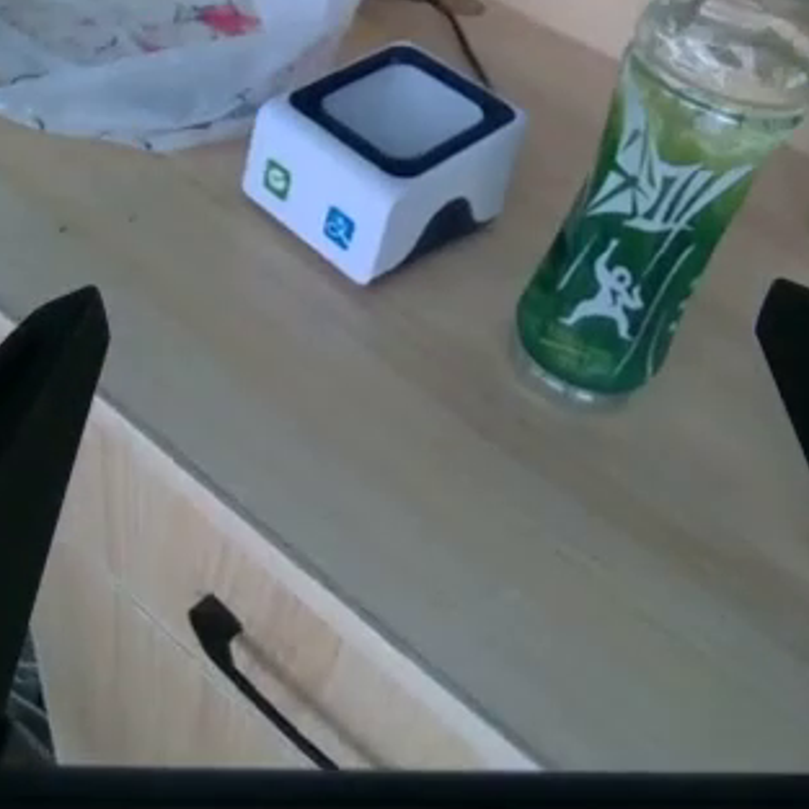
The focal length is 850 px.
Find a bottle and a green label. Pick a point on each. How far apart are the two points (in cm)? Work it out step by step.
Bottle: at (722, 84), depth ≈ 27.6 cm
Green label: at (681, 151), depth ≈ 29.5 cm
Gap across the image ≈ 1.9 cm
Depth gap = 29.5 - 27.6 = 1.9 cm
Distance = √(gap across the image² + depth gap²) = √(1.9² + 1.9²) = 2.7 cm
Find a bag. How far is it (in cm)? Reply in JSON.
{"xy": [96, 9], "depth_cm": 59.1}
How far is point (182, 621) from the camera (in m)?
0.41
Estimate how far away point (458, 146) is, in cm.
41.6
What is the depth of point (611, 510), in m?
0.36
